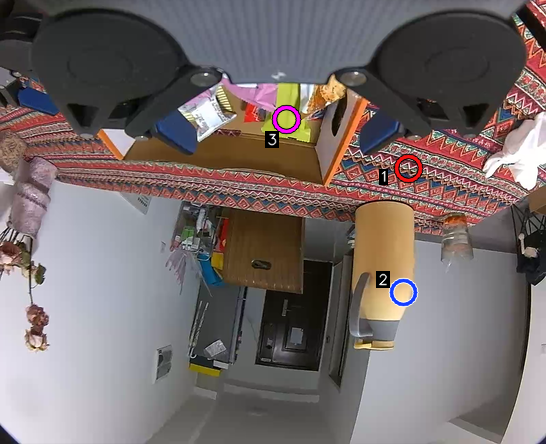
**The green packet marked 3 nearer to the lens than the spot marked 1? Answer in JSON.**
{"value": true}

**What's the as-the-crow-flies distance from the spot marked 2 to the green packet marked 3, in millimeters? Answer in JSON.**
{"value_mm": 406}

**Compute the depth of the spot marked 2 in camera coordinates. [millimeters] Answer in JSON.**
{"value_mm": 454}

